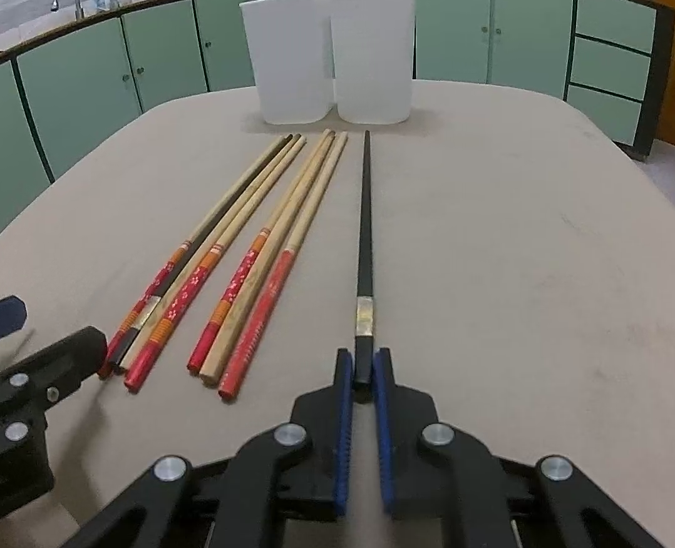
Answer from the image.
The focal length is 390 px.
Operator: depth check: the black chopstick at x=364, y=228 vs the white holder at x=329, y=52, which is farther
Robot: the white holder
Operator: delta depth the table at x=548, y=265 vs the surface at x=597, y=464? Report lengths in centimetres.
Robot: approx. 7 centimeters
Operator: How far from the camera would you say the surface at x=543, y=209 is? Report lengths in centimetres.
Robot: approx. 20 centimeters
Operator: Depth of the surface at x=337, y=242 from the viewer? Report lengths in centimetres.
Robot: approx. 19 centimeters
